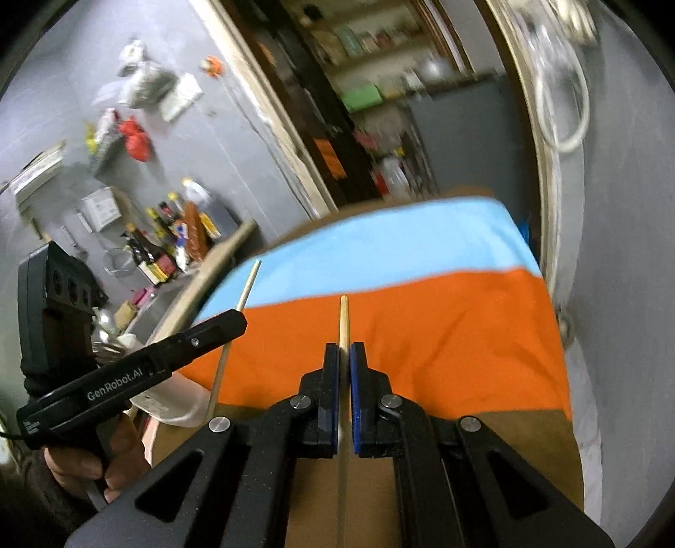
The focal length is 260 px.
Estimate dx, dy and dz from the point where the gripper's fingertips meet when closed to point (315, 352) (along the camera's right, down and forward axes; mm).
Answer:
(-25, 31, 123)

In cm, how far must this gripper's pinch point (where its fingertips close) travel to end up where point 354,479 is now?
9.8

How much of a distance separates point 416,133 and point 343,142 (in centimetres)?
54.3

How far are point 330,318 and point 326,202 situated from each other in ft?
1.79

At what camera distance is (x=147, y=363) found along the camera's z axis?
0.286 feet

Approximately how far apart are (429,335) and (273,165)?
2.171ft

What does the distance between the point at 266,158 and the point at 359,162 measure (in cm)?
84.7

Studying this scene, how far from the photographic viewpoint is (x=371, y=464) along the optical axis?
0.15 m

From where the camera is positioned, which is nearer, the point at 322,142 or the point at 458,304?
the point at 458,304

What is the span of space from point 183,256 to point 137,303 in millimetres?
294

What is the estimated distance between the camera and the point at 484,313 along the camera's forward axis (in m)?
0.20

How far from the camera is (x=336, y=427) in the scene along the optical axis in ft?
0.23

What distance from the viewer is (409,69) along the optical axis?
1.31 metres

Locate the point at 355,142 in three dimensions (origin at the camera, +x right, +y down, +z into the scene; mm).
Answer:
(91, -816, 1334)

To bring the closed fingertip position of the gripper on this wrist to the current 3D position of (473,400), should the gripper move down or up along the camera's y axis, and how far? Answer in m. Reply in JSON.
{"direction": "down", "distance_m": 0.046}

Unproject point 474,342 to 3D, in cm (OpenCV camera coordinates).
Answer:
(10.9, 4.7, 18.6)

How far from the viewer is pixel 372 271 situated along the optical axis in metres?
0.30

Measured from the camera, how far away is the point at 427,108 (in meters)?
0.75

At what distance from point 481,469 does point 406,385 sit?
146mm

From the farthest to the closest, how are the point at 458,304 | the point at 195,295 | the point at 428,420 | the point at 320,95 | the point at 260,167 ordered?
the point at 320,95 → the point at 260,167 → the point at 195,295 → the point at 458,304 → the point at 428,420

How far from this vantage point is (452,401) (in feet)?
0.53

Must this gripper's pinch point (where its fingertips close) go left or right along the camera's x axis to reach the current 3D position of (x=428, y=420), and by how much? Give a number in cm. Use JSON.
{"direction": "right", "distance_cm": 2.6}

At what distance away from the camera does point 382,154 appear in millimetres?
1663

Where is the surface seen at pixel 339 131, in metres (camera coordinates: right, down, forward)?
(0.001, -0.846, 1.260)

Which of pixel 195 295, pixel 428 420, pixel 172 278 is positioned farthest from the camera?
pixel 172 278

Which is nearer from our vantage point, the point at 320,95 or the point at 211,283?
the point at 211,283
